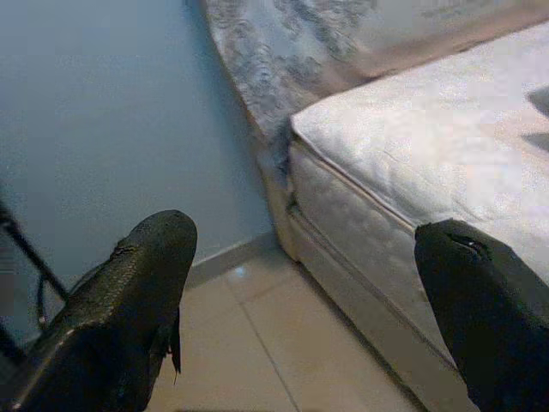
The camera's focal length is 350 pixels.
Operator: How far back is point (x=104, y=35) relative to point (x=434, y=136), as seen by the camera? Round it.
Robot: It's 18 cm deeper.
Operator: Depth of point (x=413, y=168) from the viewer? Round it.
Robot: Depth: 61 cm.
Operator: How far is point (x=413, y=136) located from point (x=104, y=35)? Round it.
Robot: It comes to 76 cm.
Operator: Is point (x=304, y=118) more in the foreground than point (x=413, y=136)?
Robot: No
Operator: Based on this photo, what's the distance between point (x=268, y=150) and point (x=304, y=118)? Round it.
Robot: Best guess: 14 cm.
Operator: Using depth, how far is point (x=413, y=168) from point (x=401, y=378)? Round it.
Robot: 51 cm
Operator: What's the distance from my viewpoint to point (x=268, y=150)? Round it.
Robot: Close to 96 cm.
